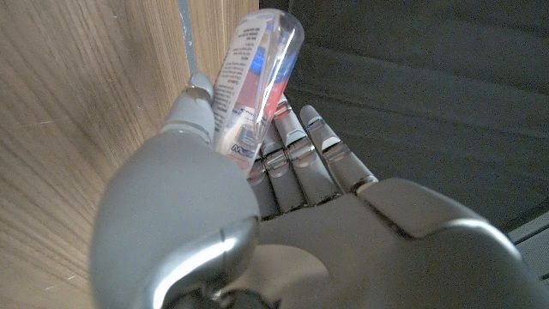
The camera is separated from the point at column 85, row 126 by 0.177 meters.
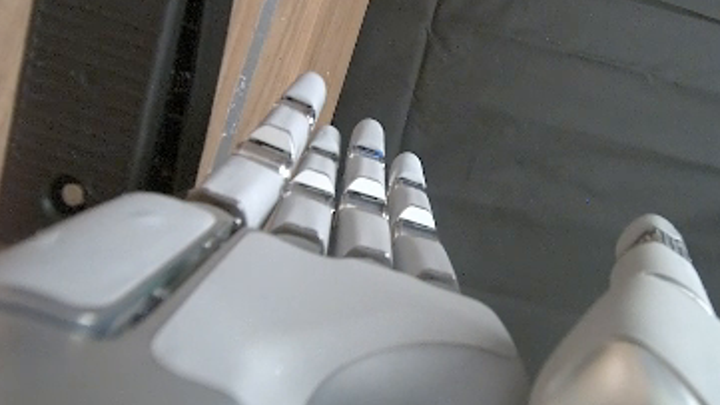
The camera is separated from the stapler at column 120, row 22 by 0.135 meters.
